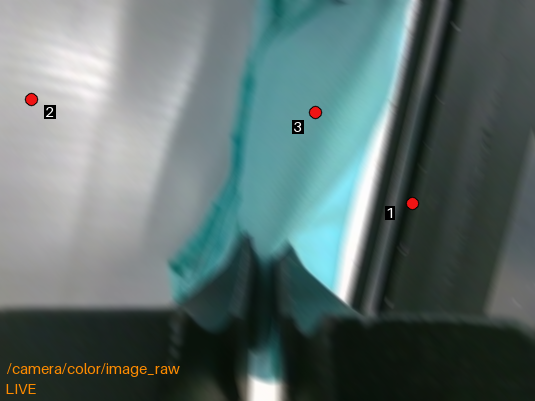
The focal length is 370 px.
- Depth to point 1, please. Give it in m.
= 0.244
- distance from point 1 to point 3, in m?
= 0.146
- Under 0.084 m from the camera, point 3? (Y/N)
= N
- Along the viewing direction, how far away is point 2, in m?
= 0.123
